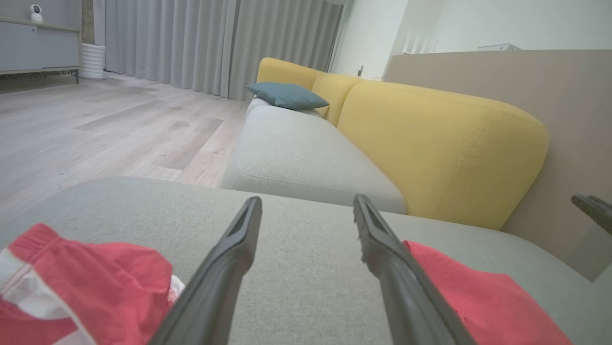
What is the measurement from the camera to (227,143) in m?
1.729

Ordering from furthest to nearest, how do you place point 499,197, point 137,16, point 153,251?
point 137,16
point 499,197
point 153,251

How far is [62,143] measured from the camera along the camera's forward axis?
1.141 m

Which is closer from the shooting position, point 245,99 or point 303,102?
point 303,102

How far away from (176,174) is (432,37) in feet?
6.463

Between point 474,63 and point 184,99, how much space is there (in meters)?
2.768

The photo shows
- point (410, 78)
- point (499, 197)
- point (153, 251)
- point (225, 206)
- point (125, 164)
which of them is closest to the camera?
point (153, 251)

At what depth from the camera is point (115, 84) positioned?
8.381 feet

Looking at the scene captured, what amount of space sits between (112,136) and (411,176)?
164.7 cm

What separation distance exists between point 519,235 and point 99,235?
1043 mm

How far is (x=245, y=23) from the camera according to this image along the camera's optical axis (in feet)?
10.369

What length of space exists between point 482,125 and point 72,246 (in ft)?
2.633

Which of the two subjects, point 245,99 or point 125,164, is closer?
point 125,164

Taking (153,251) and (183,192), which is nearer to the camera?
(153,251)

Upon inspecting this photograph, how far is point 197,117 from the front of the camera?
85.13 inches

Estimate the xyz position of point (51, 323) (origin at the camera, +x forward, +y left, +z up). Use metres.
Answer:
(0.134, 0.159, -0.088)

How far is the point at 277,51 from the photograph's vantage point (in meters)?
3.368

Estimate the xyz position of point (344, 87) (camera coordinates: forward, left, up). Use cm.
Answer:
(167.6, -27.8, 68.3)

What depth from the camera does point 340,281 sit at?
29.1 centimetres

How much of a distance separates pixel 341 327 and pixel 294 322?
4.9 centimetres

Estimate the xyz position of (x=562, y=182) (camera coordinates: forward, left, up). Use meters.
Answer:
(0.639, -0.740, 0.001)

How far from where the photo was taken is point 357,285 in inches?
11.43

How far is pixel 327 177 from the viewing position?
682mm
